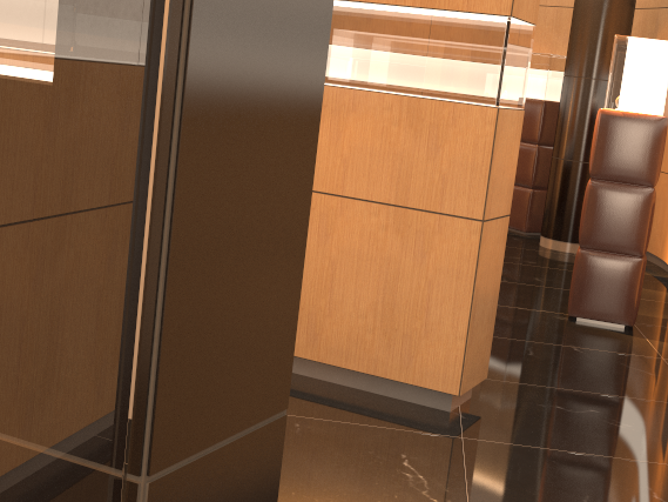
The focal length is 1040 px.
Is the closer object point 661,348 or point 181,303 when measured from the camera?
point 181,303

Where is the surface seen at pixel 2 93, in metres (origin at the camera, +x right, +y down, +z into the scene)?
(-0.32, -0.15, 1.03)

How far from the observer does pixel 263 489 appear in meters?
1.77

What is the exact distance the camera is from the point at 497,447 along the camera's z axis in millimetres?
4510

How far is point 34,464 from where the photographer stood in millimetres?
1208

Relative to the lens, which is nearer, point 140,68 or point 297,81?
point 140,68

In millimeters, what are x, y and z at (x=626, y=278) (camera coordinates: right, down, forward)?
(2019, 187, 7087)

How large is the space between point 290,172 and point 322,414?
10.4ft

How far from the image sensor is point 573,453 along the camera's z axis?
4.54 metres

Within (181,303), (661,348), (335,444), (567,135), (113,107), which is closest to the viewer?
(113,107)

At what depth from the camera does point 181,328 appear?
1458 millimetres

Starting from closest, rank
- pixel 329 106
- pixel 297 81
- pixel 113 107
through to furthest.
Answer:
pixel 113 107 → pixel 297 81 → pixel 329 106

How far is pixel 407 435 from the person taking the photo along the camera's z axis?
4.54 metres

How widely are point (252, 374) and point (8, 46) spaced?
0.77 metres

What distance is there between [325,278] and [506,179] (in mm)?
998

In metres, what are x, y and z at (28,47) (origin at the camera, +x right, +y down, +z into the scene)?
(-0.30, -0.20, 1.06)

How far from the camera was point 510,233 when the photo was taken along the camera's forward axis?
11.5 metres

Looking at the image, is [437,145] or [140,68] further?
[437,145]

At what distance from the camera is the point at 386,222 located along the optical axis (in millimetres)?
4918

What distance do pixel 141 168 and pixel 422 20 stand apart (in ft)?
11.8

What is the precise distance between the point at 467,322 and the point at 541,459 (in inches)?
28.3

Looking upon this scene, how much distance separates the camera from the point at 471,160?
4.70 metres

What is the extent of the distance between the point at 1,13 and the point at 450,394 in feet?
13.3
